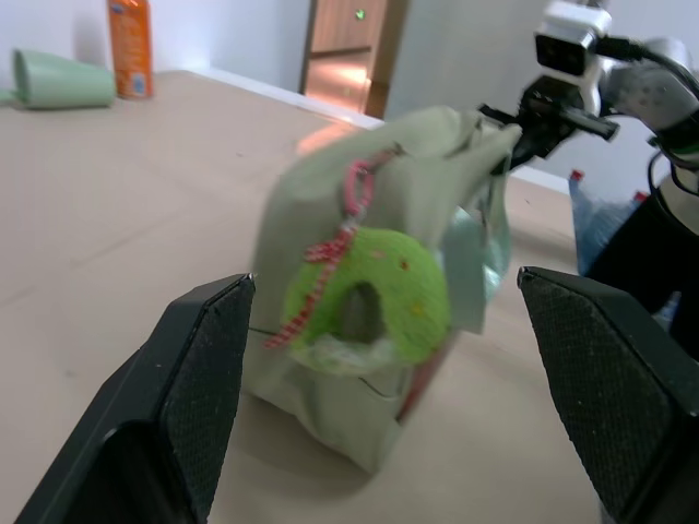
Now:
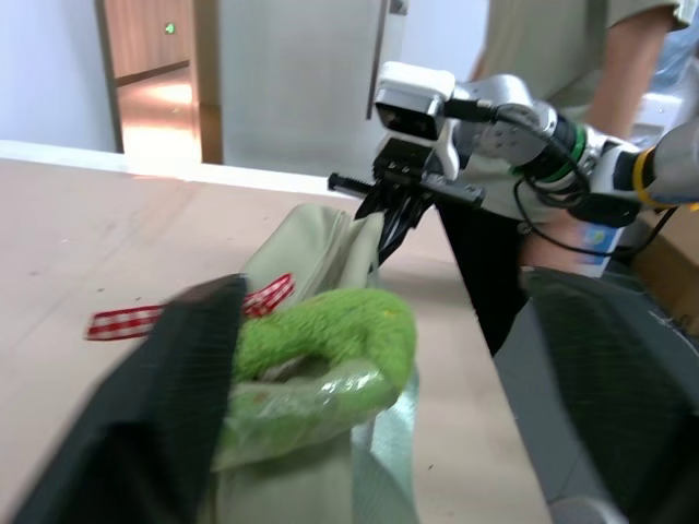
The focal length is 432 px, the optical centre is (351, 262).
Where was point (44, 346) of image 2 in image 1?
[235, 196]
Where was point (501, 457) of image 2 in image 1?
hidden
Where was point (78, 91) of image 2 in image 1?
[281, 47]
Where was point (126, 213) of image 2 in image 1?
[301, 136]
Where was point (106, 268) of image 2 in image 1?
[282, 164]
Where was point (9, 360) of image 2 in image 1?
[214, 197]
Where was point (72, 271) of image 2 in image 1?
[259, 160]
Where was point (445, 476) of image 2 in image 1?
[505, 356]
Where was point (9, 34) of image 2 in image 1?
out of view
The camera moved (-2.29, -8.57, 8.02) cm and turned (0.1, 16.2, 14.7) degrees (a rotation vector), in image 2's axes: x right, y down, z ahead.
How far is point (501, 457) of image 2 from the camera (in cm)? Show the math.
Same point in image 1: hidden, so can't triangulate
Estimated depth ≈ 29.4 cm
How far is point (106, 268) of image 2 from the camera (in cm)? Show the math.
Same point in image 1: (282, 164)
Lens distortion: small
With the camera's turn undone = (282, 164) rotated by (-0.1, -16.2, -14.7) degrees = (122, 194)
Shift in y = 194 - 268 = -74 px
Pixels from centre = 194 - 262 = -68 px
Depth = (focal length · move down - pixels from centre · move ahead) / shift = (432 · (-8.57) - (-68) · 8.02) / (-74) = (-3702.24 - (-545.36)) / (-74) = -3156.88 / (-74) = 42.7 cm
